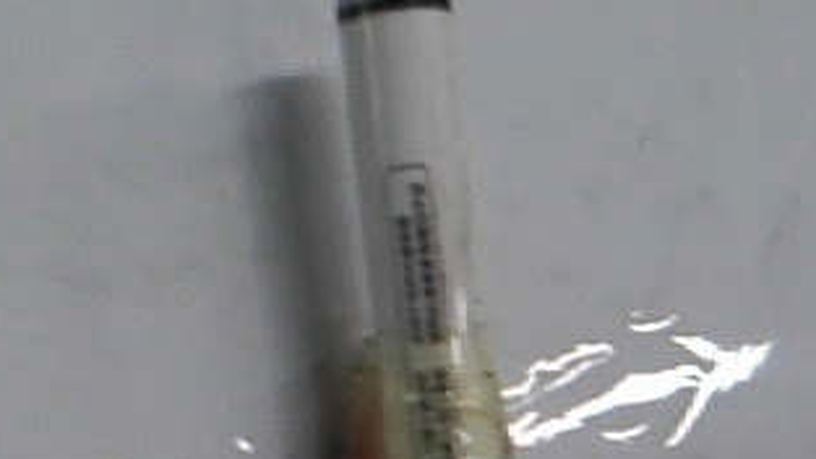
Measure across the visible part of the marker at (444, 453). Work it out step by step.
Actual span ≈ 1.7 cm
Endpoints: (380, 458), (510, 449)
Apparent span = √((510 - 380)² + (458 - 449)²) = 130 px
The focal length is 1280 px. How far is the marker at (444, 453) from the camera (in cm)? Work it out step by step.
Distance from the camera = focal length × actual span / apparent span = 1280 × 1.7 / 130 = 16.7 cm
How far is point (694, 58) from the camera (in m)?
0.222
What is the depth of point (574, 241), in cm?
20.8
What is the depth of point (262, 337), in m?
0.179
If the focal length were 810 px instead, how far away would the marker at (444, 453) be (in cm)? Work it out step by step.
Distance from the camera = focal length × actual span / apparent span = 810 × 1.7 / 130 = 10.6 cm
